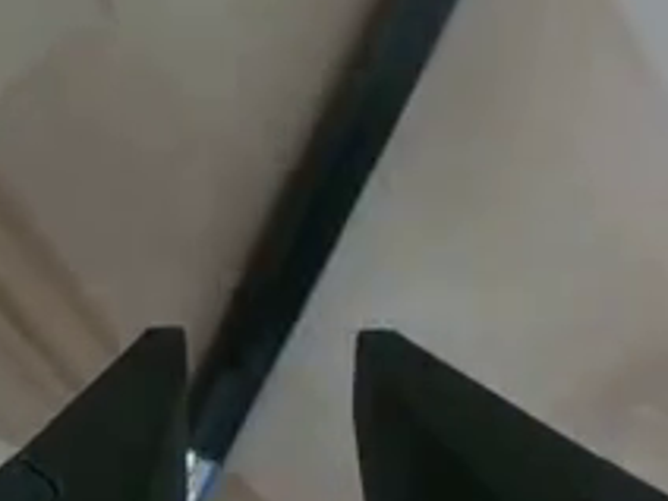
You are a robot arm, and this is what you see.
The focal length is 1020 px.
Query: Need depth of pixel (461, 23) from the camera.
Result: roughly 10.9 cm
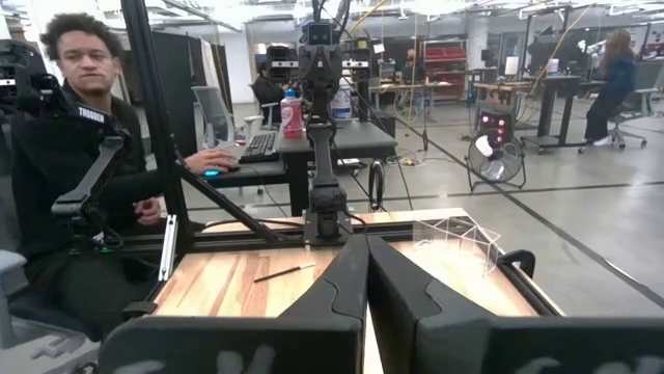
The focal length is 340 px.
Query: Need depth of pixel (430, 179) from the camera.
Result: roughly 383.0 cm
